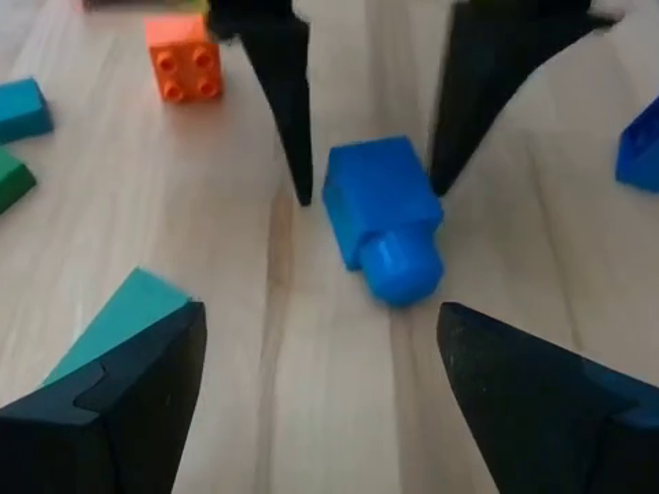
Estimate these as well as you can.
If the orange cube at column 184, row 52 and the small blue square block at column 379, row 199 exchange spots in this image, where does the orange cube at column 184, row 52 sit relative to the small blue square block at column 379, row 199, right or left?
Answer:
Right.
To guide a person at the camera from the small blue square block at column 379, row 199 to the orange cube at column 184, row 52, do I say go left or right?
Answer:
Left.
